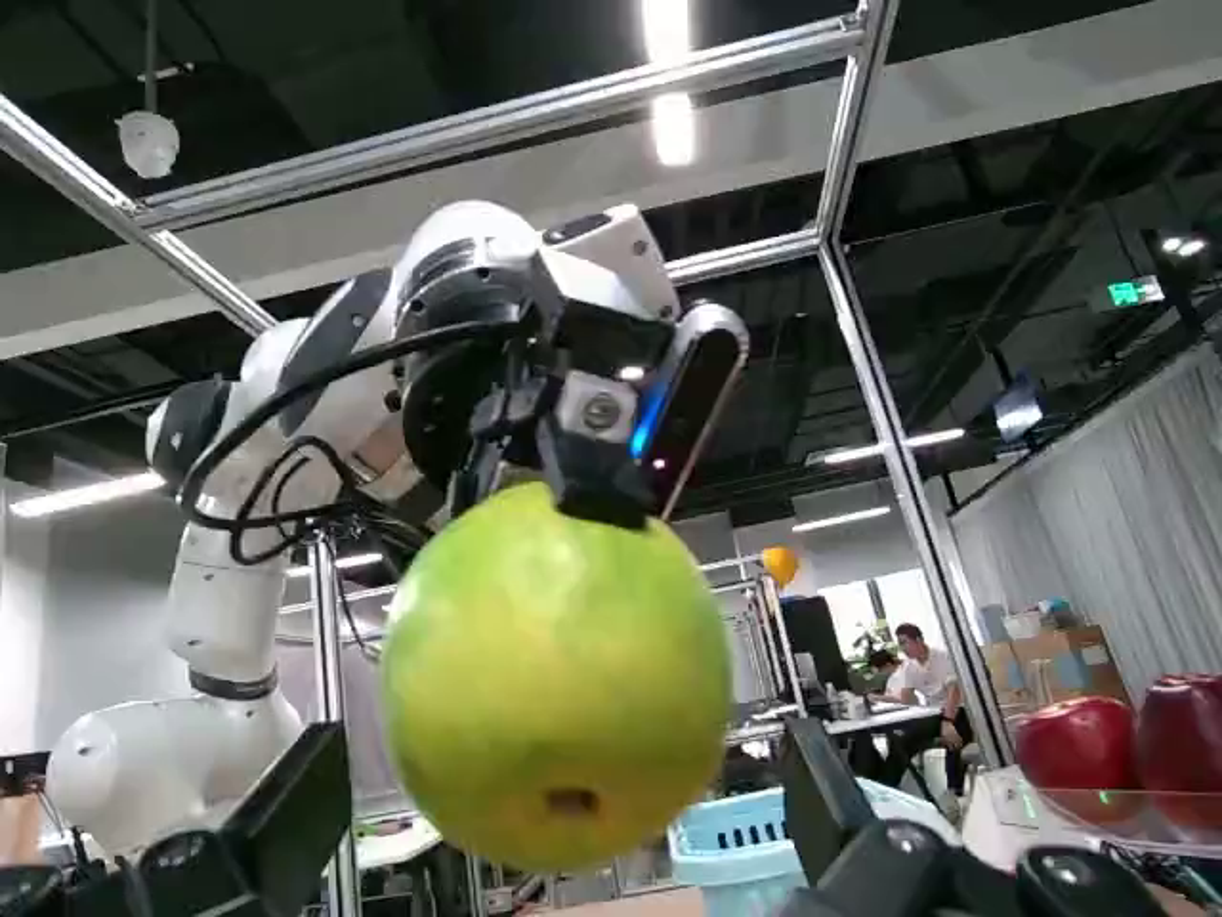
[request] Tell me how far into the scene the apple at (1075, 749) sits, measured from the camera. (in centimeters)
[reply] Somewhere near 46.0 centimeters.
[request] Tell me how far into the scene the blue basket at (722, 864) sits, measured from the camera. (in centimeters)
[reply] Somewhere near 58.0 centimeters.
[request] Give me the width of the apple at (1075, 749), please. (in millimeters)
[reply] Somewhere near 72 millimeters.
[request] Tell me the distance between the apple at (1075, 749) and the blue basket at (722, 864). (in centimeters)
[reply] It's about 27.3 centimeters.
